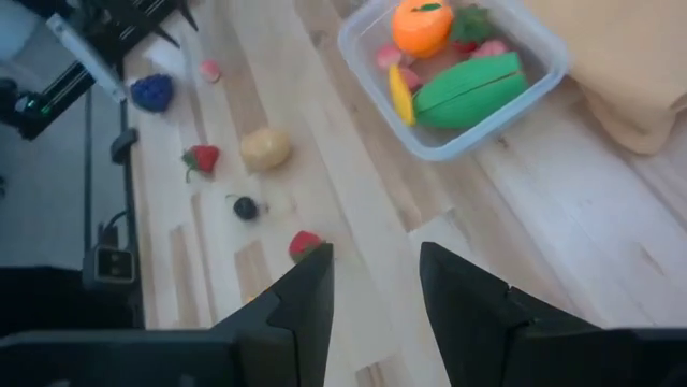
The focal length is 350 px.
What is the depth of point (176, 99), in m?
0.51
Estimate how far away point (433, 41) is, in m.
0.30
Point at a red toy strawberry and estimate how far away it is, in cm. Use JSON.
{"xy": [201, 156], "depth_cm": 40.9}
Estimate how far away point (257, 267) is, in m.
0.35
